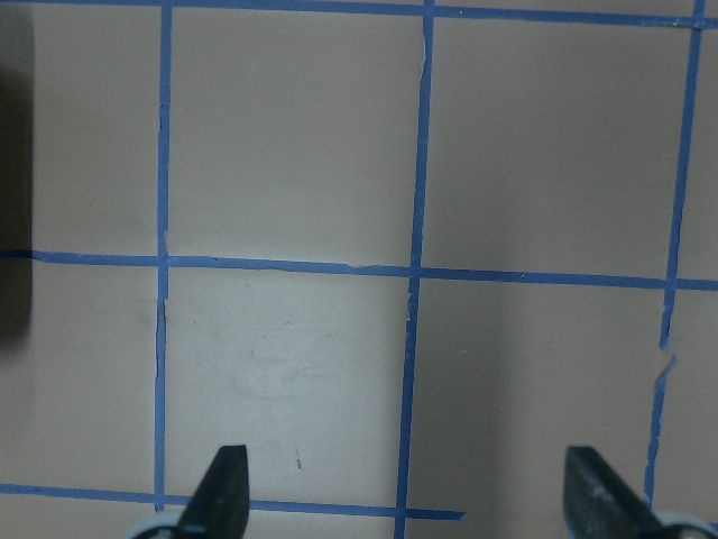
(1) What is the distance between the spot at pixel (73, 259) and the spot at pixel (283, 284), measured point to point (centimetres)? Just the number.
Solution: 20.0
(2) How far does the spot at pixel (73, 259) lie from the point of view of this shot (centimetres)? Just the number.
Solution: 49.6
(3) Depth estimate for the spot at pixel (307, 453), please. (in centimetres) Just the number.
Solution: 51.5
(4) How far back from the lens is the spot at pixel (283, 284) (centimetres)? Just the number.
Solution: 49.6
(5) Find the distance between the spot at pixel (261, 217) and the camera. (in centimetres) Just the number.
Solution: 48.7
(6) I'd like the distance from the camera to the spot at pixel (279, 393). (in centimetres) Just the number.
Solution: 50.8
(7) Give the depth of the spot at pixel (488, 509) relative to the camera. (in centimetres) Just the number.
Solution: 51.9
